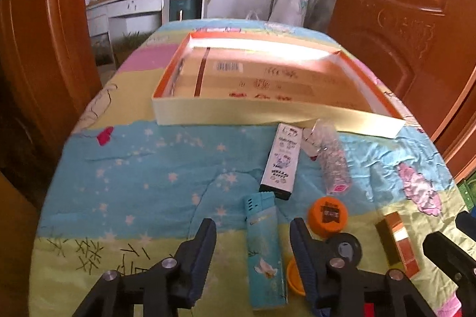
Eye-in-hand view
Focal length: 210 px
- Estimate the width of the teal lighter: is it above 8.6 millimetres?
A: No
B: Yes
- B: Yes
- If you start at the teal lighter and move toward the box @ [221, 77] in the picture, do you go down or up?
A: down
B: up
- B: up
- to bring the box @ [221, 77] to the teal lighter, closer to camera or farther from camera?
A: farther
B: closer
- B: closer
